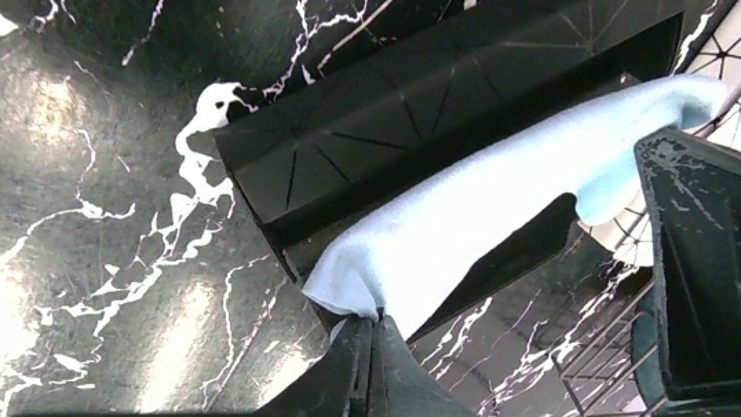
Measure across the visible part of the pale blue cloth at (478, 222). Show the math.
True size ~ 13.0 cm
Endpoints: (330, 309), (719, 83)
Size in the image = sqrt((719 - 330)**2 + (309 - 83)**2) = 450 px
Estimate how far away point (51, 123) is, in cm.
14.5
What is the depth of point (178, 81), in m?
0.154
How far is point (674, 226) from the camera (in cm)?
15.8
